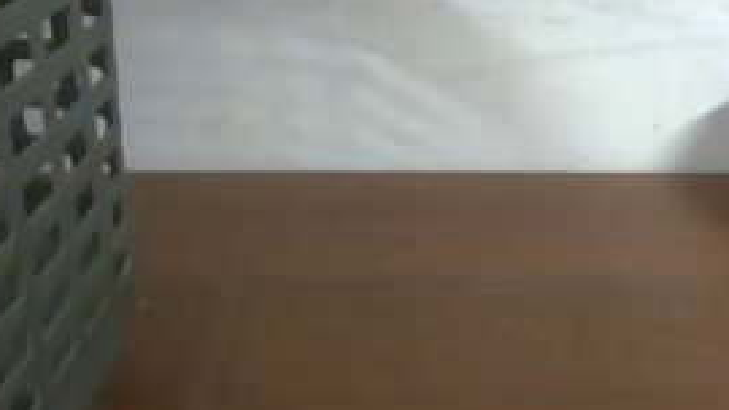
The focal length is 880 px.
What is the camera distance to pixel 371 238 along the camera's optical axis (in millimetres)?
543

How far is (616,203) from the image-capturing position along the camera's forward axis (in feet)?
1.881

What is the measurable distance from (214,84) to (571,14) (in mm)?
246

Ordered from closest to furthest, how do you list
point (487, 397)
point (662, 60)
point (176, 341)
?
1. point (487, 397)
2. point (176, 341)
3. point (662, 60)

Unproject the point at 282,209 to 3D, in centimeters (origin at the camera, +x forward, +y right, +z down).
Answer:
(58.9, -5.2, 0.4)

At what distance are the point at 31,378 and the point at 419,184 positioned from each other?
344 millimetres

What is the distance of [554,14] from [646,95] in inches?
3.39

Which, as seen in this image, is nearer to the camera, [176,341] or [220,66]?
[176,341]

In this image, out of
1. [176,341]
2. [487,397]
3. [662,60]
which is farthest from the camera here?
[662,60]

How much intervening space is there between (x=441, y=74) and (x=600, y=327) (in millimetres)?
235

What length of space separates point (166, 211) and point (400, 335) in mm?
216

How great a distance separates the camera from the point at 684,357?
413 millimetres

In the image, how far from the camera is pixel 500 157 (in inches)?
24.71

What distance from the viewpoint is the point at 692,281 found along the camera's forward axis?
0.477m

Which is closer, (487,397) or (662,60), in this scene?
(487,397)

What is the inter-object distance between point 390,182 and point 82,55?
30.0 centimetres

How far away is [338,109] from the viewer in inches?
24.62

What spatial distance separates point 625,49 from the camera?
1.916ft

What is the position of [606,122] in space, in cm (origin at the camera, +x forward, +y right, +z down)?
(60.7, 17.0, -5.8)

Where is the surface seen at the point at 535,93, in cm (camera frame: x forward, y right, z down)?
(60.4, 11.9, -7.7)

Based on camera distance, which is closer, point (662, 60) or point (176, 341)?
point (176, 341)

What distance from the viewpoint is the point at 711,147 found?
0.605m

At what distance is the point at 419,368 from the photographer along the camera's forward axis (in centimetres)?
41.9
